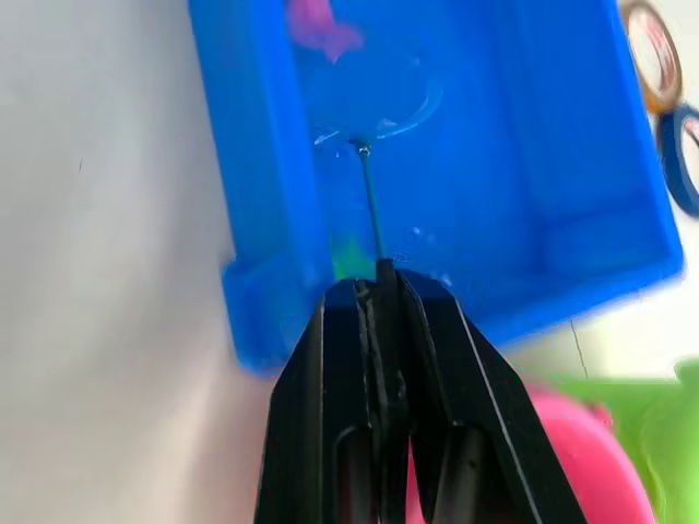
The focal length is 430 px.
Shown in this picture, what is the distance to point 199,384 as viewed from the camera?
0.161 metres

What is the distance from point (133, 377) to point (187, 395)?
0.066ft

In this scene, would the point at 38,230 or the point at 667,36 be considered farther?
the point at 667,36

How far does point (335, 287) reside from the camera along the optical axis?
0.083 metres

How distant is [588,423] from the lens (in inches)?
5.70

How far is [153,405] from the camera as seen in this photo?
0.502 feet

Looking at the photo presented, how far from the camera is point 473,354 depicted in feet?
0.215

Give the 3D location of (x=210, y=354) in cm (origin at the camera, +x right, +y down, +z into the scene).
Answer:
(-5.3, 3.7, 16.5)

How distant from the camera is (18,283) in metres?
0.137

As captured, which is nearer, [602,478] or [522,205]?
[602,478]

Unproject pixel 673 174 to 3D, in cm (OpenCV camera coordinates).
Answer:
(29.3, -7.5, 38.4)

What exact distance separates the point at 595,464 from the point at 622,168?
13.9 centimetres

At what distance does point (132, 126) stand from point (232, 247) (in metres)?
0.058

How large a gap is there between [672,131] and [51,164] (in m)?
0.467

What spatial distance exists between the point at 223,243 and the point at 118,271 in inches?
1.55

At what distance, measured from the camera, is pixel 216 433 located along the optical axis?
0.162 m

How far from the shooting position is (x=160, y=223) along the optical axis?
16.2 cm

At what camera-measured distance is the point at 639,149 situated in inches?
7.87

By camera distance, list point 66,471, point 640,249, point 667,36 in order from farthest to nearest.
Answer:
point 667,36 > point 640,249 > point 66,471

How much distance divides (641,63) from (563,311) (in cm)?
36.8

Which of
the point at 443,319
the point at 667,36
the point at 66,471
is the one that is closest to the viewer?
the point at 443,319

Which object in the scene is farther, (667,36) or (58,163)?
(667,36)

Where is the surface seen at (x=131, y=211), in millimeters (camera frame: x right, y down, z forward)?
(-80, -17, 157)
